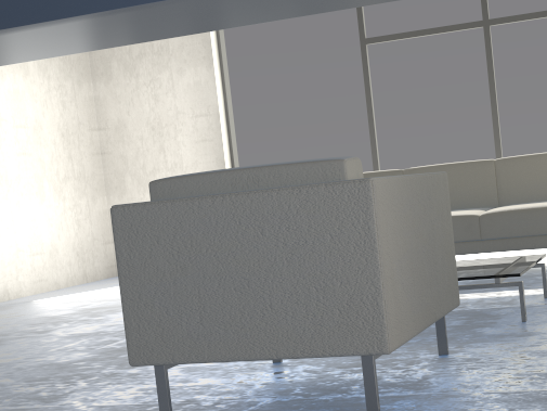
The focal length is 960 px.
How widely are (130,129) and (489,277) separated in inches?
218

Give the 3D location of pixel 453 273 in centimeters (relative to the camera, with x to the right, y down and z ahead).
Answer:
(57, 22, 301)

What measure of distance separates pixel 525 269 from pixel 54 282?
512cm

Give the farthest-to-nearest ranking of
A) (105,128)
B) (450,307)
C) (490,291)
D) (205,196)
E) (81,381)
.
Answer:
(105,128)
(490,291)
(81,381)
(450,307)
(205,196)

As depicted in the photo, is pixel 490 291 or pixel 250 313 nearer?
pixel 250 313

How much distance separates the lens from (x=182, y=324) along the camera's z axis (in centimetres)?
257

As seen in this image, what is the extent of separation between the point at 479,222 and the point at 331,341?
9.21 feet

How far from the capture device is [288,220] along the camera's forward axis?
95.6 inches

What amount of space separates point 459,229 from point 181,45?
4023 millimetres

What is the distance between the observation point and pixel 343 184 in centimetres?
237

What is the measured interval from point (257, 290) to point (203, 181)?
34 centimetres

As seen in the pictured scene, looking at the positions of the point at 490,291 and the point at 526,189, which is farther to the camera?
the point at 526,189

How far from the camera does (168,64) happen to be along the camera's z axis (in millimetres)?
8424

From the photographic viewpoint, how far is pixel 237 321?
8.21 feet

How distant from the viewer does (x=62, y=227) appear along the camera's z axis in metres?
8.13

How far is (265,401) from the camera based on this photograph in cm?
271

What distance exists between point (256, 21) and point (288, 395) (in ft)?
6.85

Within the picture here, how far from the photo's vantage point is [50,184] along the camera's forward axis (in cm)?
804

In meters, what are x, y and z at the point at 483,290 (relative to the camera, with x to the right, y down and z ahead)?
(1.04, 0.42, 4.68)

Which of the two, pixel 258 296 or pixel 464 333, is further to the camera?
pixel 464 333

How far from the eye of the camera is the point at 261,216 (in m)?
2.46

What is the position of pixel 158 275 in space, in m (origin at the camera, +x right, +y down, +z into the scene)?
(-0.30, 0.19, 2.59)

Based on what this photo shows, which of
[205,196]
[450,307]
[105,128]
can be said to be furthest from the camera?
[105,128]
